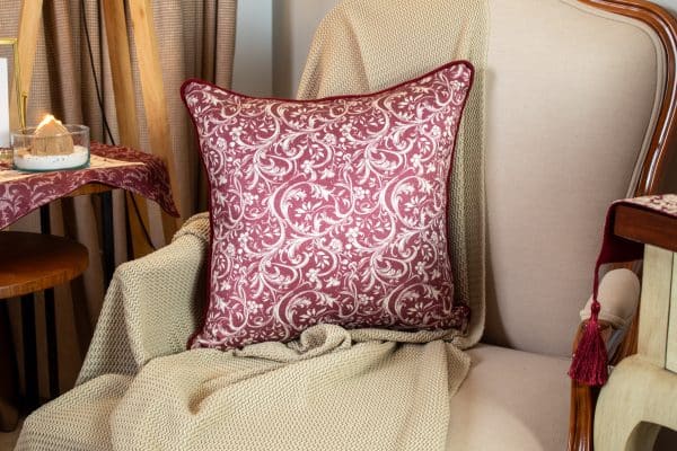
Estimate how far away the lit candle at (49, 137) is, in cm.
224.3
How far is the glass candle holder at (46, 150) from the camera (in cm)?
224.2
